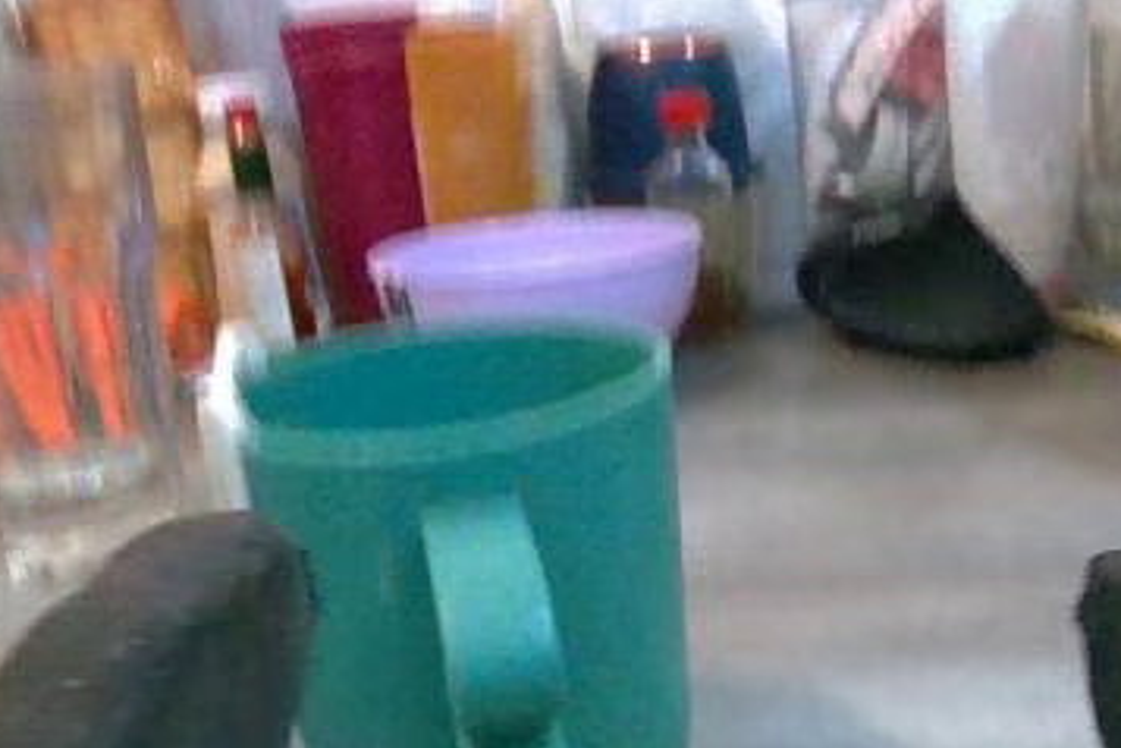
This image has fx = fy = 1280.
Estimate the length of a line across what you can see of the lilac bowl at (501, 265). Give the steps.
Real size ≈ 13.5 cm
Endpoints: (368, 260), (694, 274)
Size in pixels = √((694 − 368)² + (274 − 260)²) = 326 px
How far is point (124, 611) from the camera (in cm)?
7.7
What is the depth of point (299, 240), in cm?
61.8
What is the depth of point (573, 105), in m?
0.606
